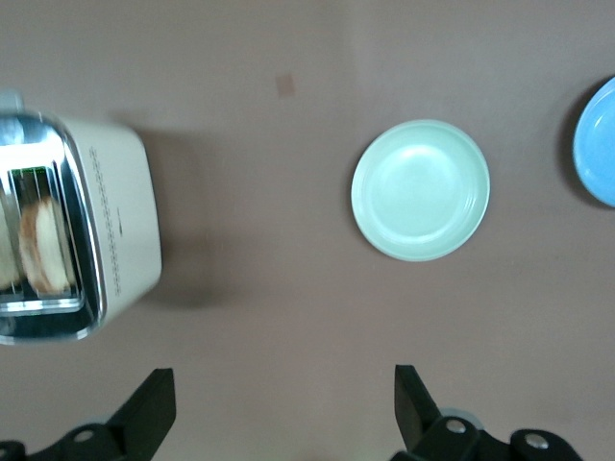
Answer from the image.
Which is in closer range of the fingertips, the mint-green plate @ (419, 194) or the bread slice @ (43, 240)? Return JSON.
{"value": "bread slice"}
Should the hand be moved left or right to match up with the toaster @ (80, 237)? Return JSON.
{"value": "left"}
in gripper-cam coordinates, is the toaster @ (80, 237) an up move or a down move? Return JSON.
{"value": "up"}
